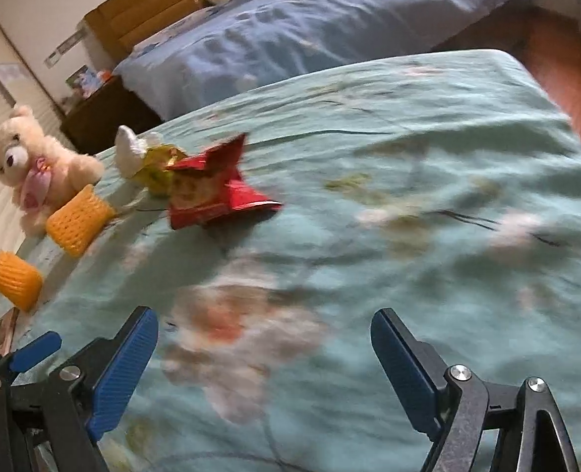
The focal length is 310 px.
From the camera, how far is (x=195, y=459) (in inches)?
4.83

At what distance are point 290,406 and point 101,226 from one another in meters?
0.288

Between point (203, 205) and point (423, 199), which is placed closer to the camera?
point (423, 199)

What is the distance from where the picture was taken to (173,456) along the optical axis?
126 millimetres

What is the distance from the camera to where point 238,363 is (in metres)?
0.153

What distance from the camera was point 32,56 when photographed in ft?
4.447

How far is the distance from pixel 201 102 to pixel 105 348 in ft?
1.506

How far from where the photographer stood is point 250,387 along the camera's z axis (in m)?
0.142

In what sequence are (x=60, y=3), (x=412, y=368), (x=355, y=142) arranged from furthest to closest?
1. (x=60, y=3)
2. (x=355, y=142)
3. (x=412, y=368)

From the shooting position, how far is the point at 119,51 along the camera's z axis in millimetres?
1700

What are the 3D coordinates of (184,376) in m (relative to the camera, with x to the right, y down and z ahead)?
(-0.060, 0.083, 0.158)

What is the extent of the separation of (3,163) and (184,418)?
476 millimetres

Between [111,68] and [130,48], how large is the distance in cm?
22.1

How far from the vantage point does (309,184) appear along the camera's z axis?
22.2 cm

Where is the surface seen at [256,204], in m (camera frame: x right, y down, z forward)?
(-0.023, -0.022, 0.207)

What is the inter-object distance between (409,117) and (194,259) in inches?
8.08

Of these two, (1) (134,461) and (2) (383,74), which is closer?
(1) (134,461)

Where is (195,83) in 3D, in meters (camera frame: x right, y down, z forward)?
(-0.157, -0.258, 0.453)

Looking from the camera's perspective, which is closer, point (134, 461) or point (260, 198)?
point (134, 461)

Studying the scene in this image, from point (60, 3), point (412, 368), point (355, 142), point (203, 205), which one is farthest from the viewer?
point (60, 3)

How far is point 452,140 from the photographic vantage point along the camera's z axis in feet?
0.629

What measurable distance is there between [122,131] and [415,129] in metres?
0.308

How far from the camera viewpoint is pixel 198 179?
208mm
